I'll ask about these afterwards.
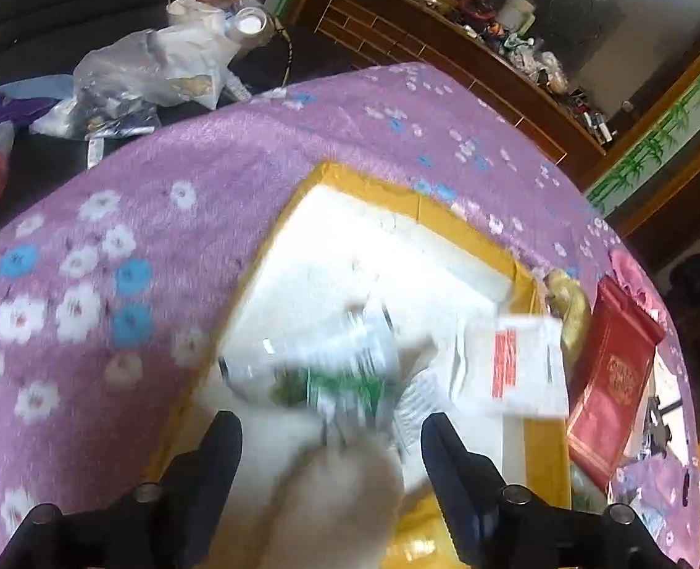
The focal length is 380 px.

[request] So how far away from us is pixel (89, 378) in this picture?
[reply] 5.0 in
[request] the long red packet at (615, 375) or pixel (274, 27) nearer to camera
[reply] the long red packet at (615, 375)
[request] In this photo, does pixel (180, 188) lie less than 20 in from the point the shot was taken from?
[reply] yes
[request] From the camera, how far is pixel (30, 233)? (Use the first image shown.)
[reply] 5.7 in
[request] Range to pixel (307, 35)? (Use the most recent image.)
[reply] 44.3 in
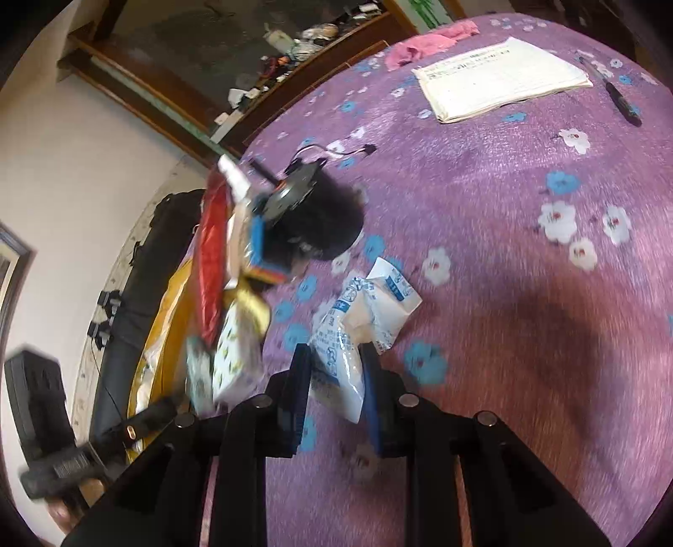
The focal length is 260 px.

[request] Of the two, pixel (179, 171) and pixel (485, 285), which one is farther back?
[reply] pixel (179, 171)
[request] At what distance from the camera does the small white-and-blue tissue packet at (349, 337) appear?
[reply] 4.2 in
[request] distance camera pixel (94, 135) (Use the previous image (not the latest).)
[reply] 23.0 in
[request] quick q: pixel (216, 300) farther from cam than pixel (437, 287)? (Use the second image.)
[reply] yes
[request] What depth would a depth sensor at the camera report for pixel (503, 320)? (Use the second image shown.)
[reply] 3.7 in
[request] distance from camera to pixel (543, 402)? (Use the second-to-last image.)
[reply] 7.8 in
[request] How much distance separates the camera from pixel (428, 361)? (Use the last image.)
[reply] 4.3 in
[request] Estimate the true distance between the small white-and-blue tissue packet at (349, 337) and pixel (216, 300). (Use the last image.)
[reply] 5.6 in
